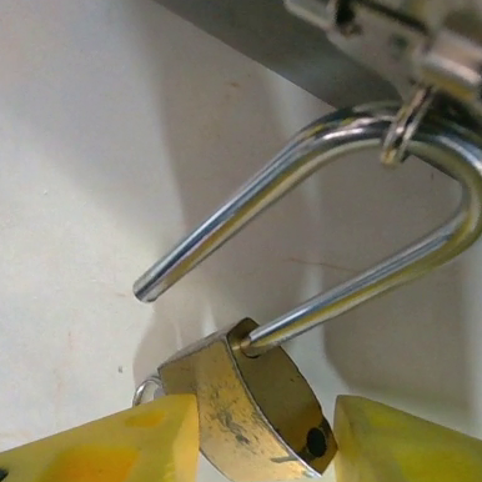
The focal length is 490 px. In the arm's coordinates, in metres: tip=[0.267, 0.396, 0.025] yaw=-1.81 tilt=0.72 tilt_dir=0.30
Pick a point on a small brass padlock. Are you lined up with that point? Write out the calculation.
Small brass padlock: at (250, 410)
Going straight down, the gripper lands at: (266, 416)
Gap right in the image: about 0.001 m
Gap up in the image: about 0.002 m
Image right, in the arm's axes = (cos(yaw), sin(yaw)) = (cos(-1.81), sin(-1.81)) = (-0.237, -0.972)
Image up, in the arm's axes = (-sin(yaw), cos(yaw)) = (0.972, -0.237)
Move = gap right * image right + gap up * image up = 0.001 * (-0.237, -0.972) + 0.002 * (0.972, -0.237) = (0.002, -0.001) m
New position = tip + move = (0.267, 0.396) + (0.002, -0.001) = (0.269, 0.395) m
Length of the move = sqrt(0.002^2 + (-0.001)^2) = 0.002 m
Lined up (within 0.02 m)? 0.002 < 0.02, so yes
